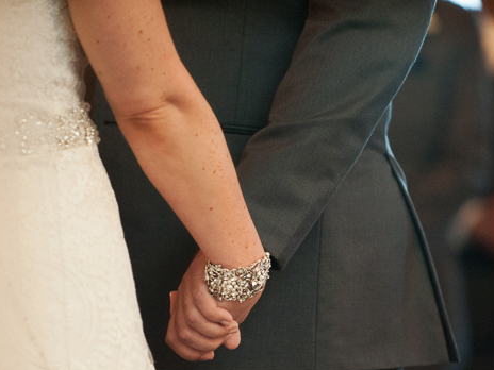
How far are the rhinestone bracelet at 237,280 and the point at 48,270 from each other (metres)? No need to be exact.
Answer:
About 0.21 m.
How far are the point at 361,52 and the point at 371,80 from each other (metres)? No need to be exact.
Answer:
About 0.03 m.
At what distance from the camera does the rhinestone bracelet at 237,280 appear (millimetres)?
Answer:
Somewhere near 948 mm.
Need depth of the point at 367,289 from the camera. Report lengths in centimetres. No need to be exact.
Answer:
Its depth is about 109 cm.
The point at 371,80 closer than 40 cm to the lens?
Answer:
No.
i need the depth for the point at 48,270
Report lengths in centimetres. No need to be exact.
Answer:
Depth: 84 cm.
